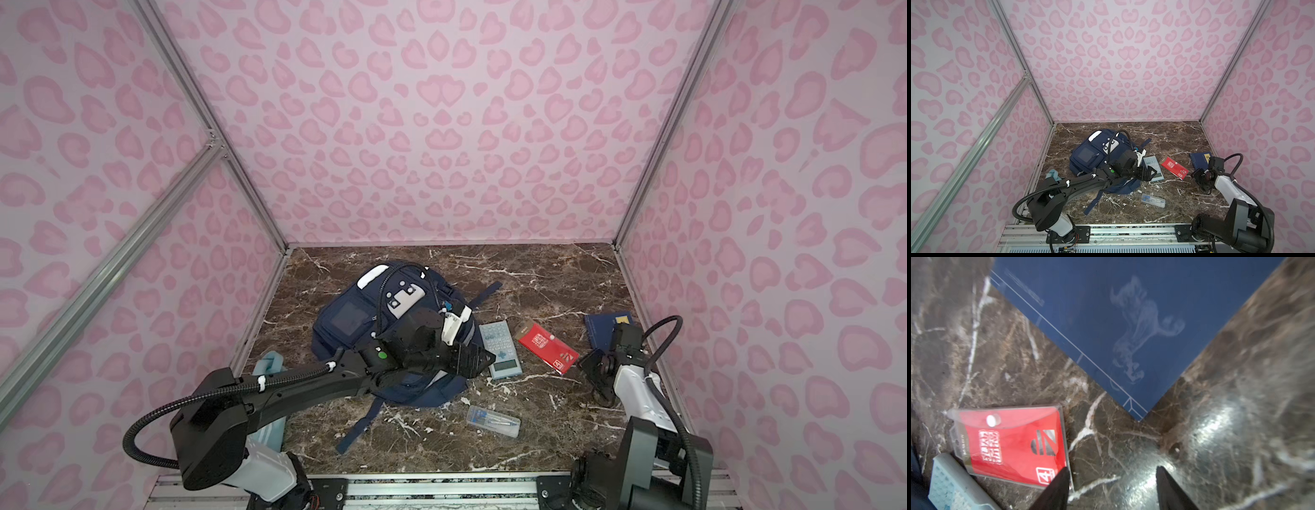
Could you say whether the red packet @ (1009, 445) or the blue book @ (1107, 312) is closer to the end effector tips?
the blue book
